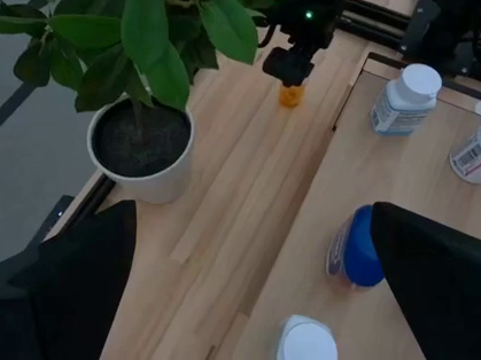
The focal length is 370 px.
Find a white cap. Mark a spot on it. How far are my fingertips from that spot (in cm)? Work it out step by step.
Where the fingertips would meet: pixel (261, 222), depth: about 11.0 cm
White cap: pixel (420, 79), depth: about 37.3 cm
Forward = object depth - fingertip depth = 37.3 - 11.0 = 26.3 cm
Right of the fingertips: about 18.5 cm
Down from the fingertips: about -9.7 cm
Total distance = sqrt(forward^2 + right^2 + down^2) = sqrt(26.3^2 + 18.5^2 + (-9.7)^2) = 33.6 cm
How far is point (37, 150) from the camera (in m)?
1.564
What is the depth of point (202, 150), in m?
0.597
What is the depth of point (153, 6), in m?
0.187
